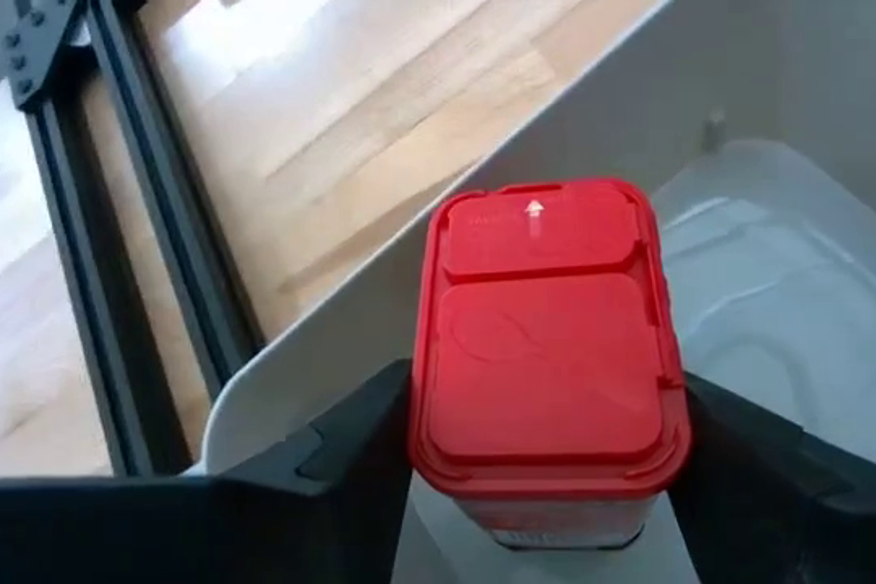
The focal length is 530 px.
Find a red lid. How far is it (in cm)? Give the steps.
Pixel: (549, 414)
Edge pixels: (417, 339), (674, 339)
Size in pixels = 674 - 417 = 257 px
True size: about 4.7 cm
Depth = focal length * true size / size in pixels = 530 * 4.7 / 257 = 9.7 cm
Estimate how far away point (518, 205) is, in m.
0.114
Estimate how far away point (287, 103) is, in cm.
25.9
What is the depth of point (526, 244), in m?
0.108
